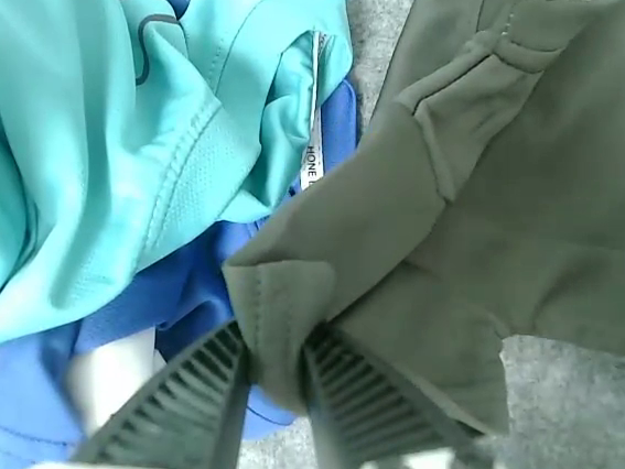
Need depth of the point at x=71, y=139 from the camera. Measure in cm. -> 13.3 cm
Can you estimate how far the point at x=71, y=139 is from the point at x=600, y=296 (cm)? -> 18.6 cm
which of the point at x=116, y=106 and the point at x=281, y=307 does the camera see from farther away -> the point at x=116, y=106
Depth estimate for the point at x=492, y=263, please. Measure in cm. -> 19.2 cm
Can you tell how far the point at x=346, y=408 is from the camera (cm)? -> 9.5 cm
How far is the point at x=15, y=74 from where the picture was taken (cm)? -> 12.4 cm
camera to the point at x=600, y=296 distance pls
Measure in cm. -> 18.7 cm
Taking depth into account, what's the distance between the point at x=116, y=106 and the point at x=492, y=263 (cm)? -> 14.3 cm
